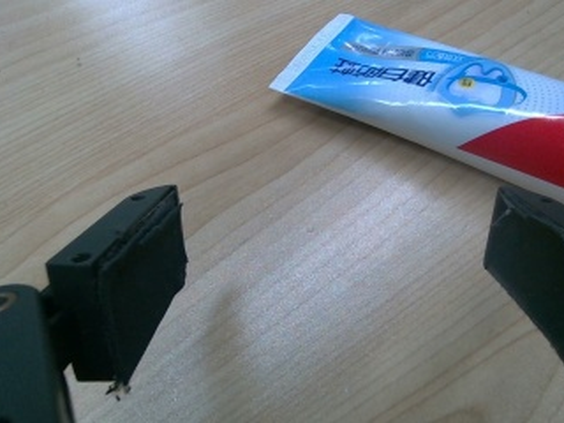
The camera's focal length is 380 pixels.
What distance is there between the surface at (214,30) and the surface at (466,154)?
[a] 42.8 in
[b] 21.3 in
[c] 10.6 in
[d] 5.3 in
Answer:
d
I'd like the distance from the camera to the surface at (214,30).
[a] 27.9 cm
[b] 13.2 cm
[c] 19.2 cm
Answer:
c
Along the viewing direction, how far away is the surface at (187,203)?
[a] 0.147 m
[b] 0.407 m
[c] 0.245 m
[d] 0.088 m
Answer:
a
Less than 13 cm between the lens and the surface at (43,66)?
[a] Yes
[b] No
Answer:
b
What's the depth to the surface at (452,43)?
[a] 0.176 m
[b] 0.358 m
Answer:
a
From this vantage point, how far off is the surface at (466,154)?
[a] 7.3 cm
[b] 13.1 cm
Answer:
b
